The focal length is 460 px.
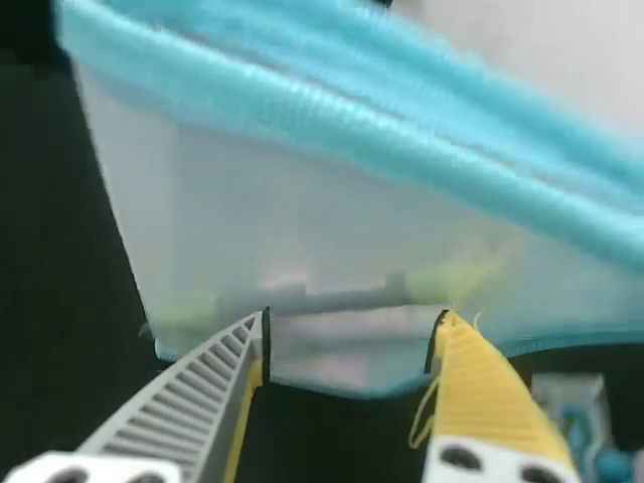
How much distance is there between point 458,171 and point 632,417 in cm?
28.1

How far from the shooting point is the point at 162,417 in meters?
0.096

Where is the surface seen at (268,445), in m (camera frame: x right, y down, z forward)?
(-0.021, 0.103, 0.227)

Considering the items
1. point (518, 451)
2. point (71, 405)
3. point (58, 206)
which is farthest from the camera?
point (58, 206)

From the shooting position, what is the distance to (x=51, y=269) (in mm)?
267

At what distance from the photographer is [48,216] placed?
0.292 metres

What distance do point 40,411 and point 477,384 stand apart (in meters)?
0.204

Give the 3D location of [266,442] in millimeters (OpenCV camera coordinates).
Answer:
(-22, 102, 228)

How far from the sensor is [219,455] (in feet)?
0.317

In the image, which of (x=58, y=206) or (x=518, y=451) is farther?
(x=58, y=206)

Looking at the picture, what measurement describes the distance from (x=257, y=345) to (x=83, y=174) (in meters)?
0.252

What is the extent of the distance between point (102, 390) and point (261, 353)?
13.9cm

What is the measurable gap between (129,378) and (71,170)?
0.165 meters

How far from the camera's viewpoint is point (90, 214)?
30.1 centimetres

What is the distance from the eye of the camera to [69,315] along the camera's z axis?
0.251m

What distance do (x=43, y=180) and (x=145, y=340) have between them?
0.144 metres

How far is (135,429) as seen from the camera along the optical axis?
0.090m

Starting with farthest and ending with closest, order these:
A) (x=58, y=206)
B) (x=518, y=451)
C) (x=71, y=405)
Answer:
(x=58, y=206), (x=71, y=405), (x=518, y=451)

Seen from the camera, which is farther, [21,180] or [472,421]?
[21,180]

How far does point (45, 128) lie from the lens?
1.123ft

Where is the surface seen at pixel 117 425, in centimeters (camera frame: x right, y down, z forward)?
(-3.8, 3.7, 9.1)

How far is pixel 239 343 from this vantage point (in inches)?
5.00

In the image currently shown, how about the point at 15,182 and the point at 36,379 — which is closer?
the point at 36,379
